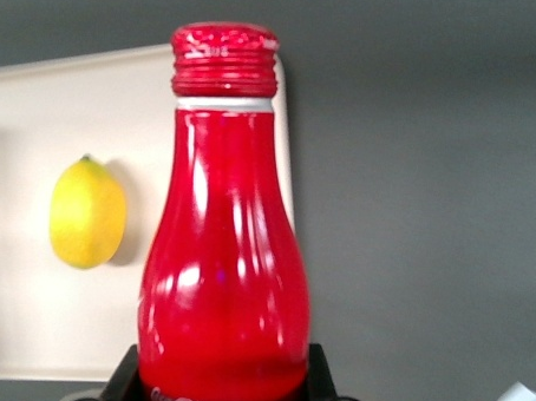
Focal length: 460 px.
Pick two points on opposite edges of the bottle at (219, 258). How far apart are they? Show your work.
True span ≈ 3.9 cm
Opposite edges: (148, 258), (300, 258)
Apparent span = 300 - 148 = 152 px
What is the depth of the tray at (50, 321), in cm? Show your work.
True span ≈ 27.6 cm
Opposite edges: (16, 66), (59, 379)
Apparent span = √((59 - 16)² + (379 - 66)²) = 316 px
Depth = focal length · true span / apparent span = 460 · 27.6 / 316 = 40.2 cm
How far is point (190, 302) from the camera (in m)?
0.11
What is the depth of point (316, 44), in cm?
33.9
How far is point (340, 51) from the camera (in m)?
0.34
